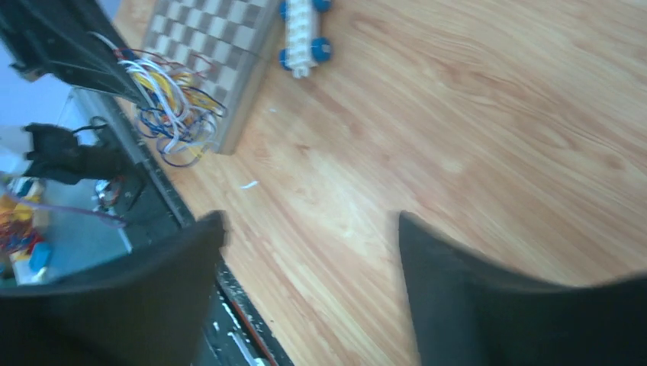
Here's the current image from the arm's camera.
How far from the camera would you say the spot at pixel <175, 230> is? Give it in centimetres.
I'd estimate 52.9 cm.
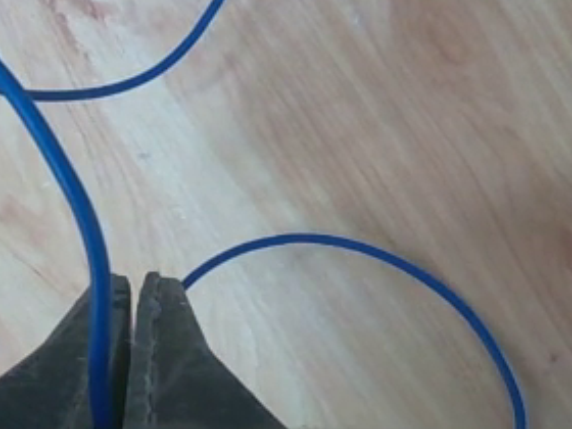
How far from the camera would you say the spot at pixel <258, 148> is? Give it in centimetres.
I'd estimate 17.7 cm.
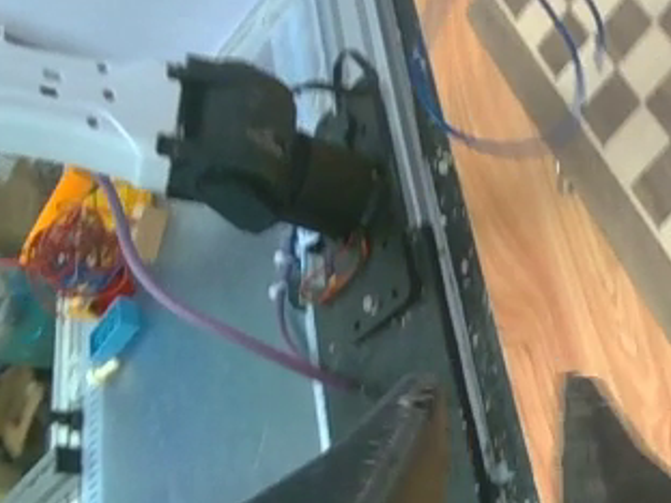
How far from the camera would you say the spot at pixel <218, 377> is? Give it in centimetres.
I'd estimate 76.6 cm.
